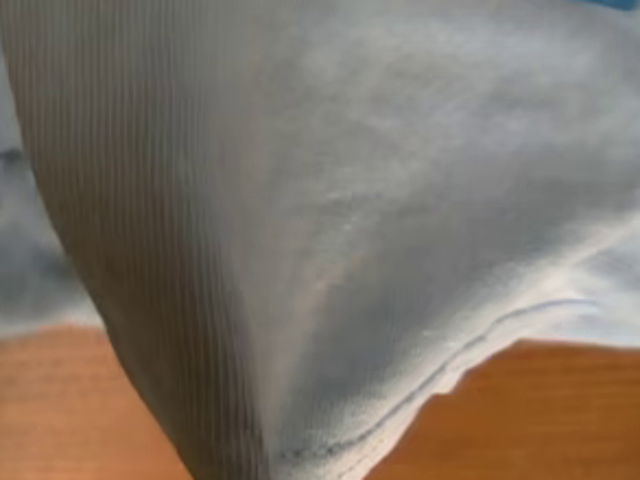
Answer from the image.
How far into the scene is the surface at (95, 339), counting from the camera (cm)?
16.6
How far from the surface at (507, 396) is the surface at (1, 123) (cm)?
17.6
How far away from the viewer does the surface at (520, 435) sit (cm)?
25.2
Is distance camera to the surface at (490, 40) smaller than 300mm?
yep
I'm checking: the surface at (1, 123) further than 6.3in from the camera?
nope
